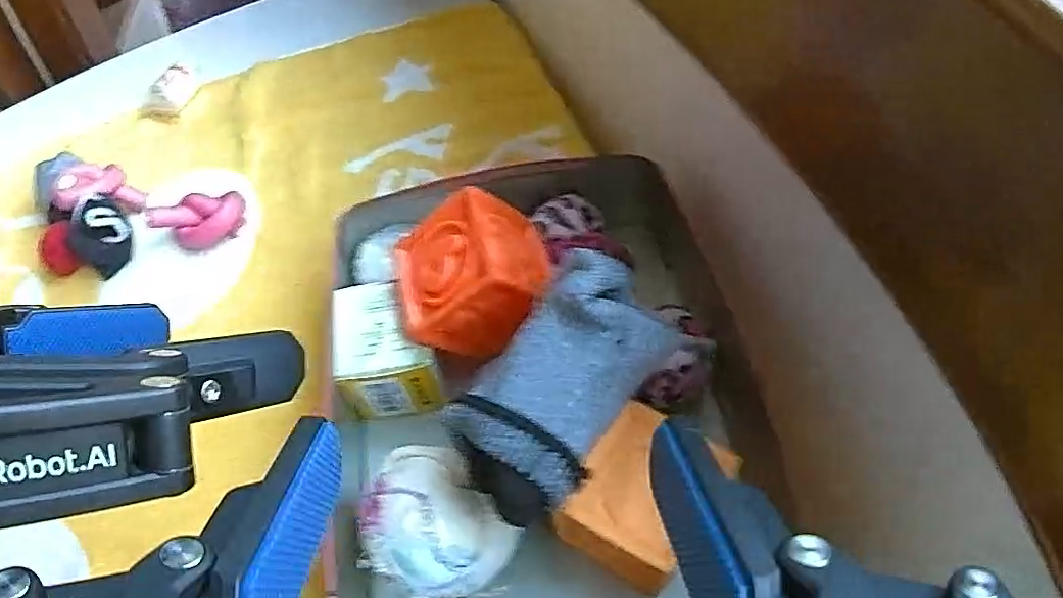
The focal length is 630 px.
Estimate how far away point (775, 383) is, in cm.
27.6
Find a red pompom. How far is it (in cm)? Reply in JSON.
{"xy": [54, 243], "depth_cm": 38.4}
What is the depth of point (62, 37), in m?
1.376
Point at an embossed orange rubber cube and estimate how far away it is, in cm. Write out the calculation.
Location: (474, 266)
Edge pixels: (419, 342), (513, 207)
Size in pixels = sqrt((513 - 419)^2 + (342 - 207)^2) = 165 px
True size ≈ 7.3 cm
Depth = focal length * true size / size in pixels = 630 * 7.3 / 165 = 27.9 cm
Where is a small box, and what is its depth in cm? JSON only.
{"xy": [383, 372], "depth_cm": 27.4}
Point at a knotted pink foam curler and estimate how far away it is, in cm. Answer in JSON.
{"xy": [201, 220], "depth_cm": 40.4}
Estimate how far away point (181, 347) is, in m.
0.127
